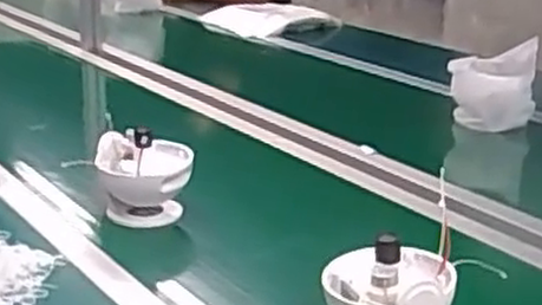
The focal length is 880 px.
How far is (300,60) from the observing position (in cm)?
234.2

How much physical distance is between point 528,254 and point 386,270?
0.369 metres

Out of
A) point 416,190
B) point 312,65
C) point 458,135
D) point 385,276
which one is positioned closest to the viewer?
point 385,276

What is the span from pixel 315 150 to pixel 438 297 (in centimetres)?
68.8

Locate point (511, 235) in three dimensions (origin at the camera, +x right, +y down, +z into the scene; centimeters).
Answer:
(30.4, 10.5, 110.0)

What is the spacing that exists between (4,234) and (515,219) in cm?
63.4

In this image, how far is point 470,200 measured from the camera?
47.86 inches

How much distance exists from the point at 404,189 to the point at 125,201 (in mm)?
408

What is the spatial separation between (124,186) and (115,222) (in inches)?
2.70

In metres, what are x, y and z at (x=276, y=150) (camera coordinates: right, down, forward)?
(0.010, -0.003, 1.464)

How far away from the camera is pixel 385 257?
78.3 cm

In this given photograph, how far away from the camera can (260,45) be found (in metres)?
2.531

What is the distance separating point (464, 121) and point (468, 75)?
0.104 metres

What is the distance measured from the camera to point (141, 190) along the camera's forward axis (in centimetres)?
108.6

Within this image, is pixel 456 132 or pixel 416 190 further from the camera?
pixel 456 132

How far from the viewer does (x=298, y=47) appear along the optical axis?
2.362 metres

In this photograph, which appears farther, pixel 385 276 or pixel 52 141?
pixel 52 141

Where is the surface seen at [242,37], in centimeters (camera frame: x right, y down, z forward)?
(-8.3, -33.7, 259.4)

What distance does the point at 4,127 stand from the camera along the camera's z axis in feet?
5.955

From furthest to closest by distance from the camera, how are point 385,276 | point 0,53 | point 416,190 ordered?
point 0,53
point 416,190
point 385,276

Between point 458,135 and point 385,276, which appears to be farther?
point 458,135

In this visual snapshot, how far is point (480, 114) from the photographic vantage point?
62.15 inches

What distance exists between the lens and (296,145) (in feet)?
4.746
